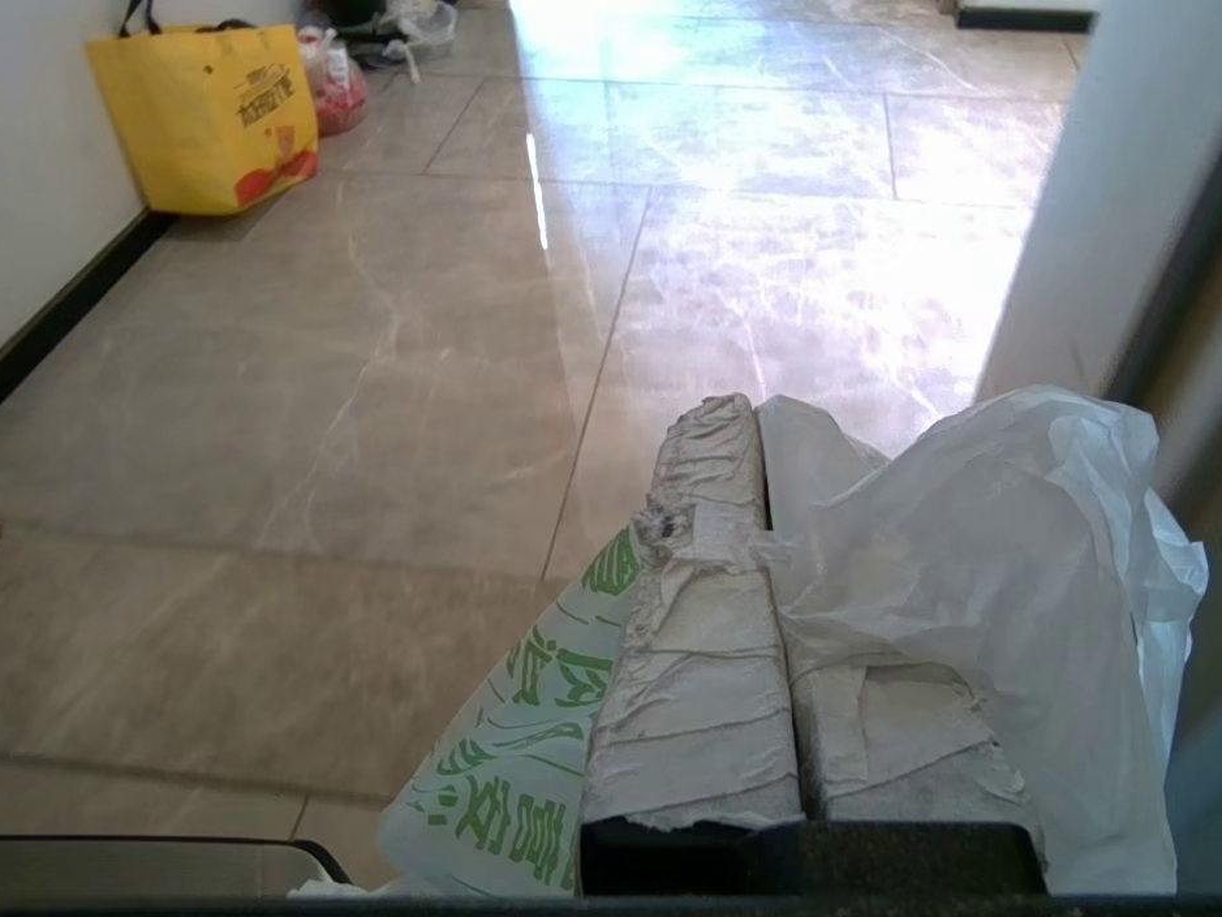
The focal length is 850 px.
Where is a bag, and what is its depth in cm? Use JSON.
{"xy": [203, 86], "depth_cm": 123.3}
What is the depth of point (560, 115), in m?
1.645
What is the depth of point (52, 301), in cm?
117.6
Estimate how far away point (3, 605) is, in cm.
88.2
